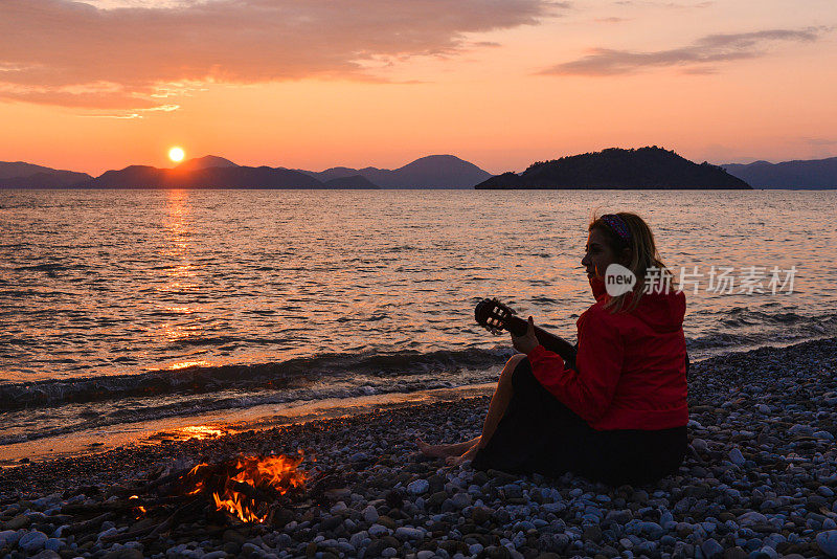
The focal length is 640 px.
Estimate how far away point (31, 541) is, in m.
5.020
